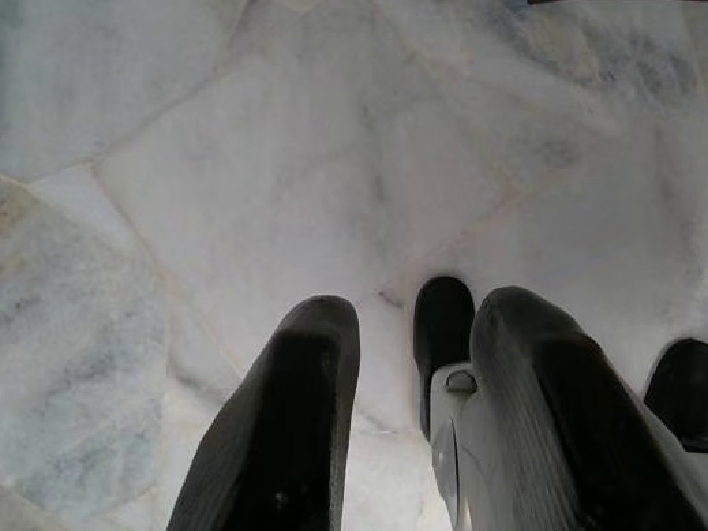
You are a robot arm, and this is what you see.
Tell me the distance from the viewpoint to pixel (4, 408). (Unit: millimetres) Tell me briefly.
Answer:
Pixel (4, 408) sits about 701 mm away.
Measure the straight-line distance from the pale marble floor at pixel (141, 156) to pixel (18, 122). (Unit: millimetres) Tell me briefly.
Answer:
Approximately 155 mm.
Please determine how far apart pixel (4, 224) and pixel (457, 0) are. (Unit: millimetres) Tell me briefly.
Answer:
Looks like 607 mm.
